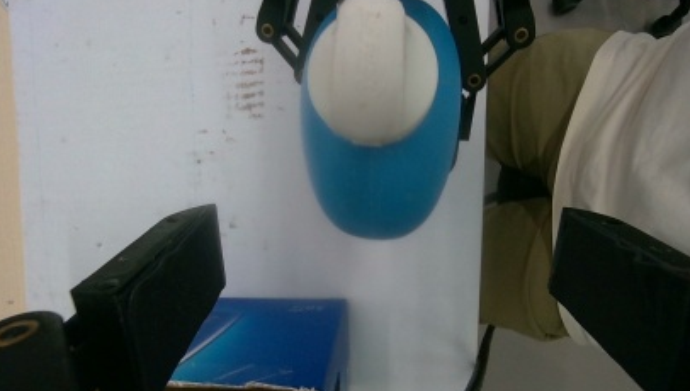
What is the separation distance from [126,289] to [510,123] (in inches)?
20.04

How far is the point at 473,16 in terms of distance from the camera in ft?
0.449

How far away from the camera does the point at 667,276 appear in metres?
0.061

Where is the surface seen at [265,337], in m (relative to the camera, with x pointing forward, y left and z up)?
(0.295, 0.063, -0.114)

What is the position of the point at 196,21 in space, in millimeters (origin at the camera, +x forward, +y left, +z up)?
(380, 153, 179)

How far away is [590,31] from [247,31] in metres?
0.403

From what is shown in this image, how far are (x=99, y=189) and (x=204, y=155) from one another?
4.97 inches

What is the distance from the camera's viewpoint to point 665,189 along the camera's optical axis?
1.064 feet

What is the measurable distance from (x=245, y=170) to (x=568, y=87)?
1.263 feet

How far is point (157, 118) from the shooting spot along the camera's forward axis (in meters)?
0.390

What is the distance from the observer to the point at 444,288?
37.5 centimetres

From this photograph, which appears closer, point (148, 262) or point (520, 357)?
point (148, 262)

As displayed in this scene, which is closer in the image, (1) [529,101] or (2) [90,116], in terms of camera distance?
(2) [90,116]

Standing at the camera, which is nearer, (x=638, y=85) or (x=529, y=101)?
(x=638, y=85)

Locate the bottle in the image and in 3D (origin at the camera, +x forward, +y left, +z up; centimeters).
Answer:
(379, 152), at (10.5, -1.0, 1.2)

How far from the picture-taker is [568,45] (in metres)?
0.438

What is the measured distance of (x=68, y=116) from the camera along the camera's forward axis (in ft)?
1.310

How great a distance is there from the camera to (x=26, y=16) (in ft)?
1.299
